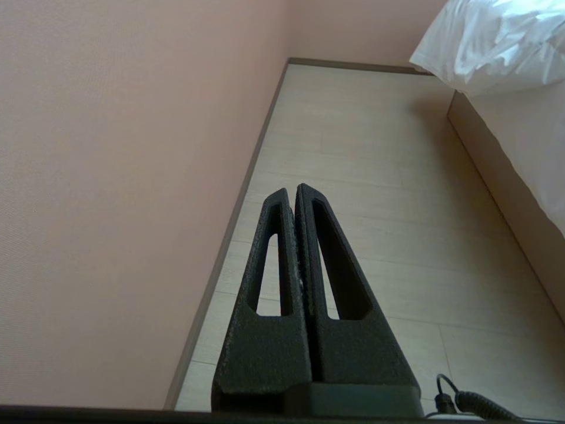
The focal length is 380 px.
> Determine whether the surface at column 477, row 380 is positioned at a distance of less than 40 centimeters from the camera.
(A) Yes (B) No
(B) No
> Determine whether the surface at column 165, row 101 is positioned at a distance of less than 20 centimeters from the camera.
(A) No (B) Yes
(A) No
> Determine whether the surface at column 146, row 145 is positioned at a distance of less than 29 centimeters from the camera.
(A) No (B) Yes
(A) No
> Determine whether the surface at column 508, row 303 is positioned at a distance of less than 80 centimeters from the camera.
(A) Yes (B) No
(B) No
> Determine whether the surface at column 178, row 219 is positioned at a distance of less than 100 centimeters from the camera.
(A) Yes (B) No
(A) Yes
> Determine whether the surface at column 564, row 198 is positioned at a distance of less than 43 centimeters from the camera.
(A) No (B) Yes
(A) No
